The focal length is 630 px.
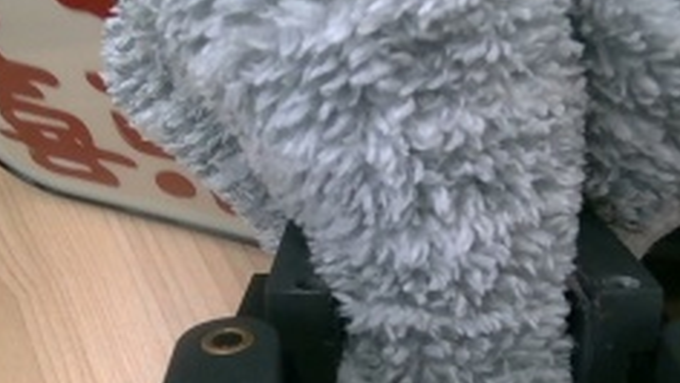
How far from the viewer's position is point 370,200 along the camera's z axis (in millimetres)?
74

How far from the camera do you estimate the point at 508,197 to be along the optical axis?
7.3 centimetres

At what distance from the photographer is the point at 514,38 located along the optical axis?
0.069 metres

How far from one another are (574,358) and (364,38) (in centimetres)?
4.7

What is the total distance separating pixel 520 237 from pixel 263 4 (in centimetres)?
4.1

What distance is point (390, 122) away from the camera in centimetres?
7.1

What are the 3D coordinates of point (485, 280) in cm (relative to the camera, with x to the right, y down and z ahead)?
(1.8, 1.1, 7.4)

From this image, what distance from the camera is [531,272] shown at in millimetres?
75

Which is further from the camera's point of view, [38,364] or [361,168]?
[38,364]

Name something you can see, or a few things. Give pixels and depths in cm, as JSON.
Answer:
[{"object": "cloth", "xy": [425, 122], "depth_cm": 7.1}]

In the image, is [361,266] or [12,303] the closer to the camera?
[361,266]

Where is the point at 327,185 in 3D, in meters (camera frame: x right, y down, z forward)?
(-0.001, -0.001, 0.076)

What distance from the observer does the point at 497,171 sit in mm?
72

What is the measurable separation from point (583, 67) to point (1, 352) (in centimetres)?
20.9

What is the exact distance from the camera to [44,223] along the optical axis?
0.743 ft

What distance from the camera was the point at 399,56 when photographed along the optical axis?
2.71 inches

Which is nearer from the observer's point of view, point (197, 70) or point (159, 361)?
point (197, 70)

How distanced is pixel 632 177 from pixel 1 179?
0.753 feet
